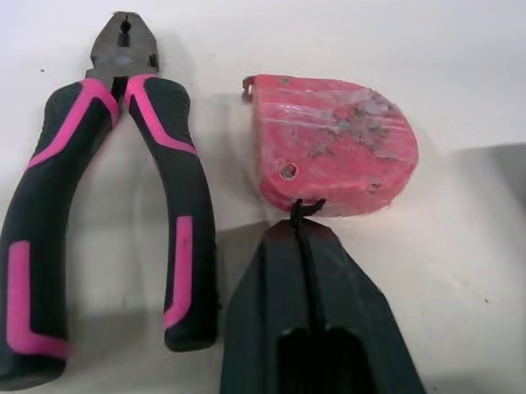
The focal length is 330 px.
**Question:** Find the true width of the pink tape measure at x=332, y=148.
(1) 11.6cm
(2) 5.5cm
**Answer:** 2

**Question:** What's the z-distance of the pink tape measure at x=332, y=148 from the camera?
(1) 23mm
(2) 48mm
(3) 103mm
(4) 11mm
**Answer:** 3

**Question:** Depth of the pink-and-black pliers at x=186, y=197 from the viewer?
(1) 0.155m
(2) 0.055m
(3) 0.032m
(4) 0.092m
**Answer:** 4

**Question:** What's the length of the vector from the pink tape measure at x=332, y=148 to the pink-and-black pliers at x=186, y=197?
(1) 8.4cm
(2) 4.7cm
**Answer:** 2

